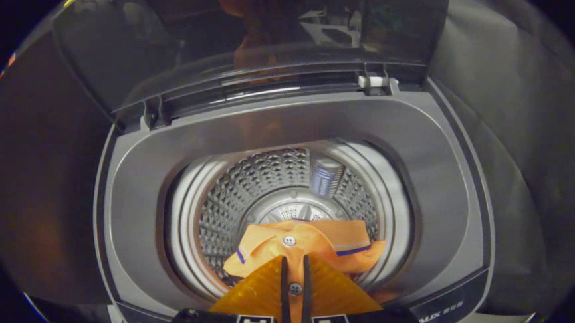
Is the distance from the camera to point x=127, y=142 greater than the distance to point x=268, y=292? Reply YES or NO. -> YES.
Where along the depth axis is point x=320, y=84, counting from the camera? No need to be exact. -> Approx. 19 centimeters.
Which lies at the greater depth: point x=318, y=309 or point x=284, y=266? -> Point x=284, y=266.
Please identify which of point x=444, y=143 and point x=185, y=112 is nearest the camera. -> Point x=444, y=143.
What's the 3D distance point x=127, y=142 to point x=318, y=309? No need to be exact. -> Approx. 23 centimeters.
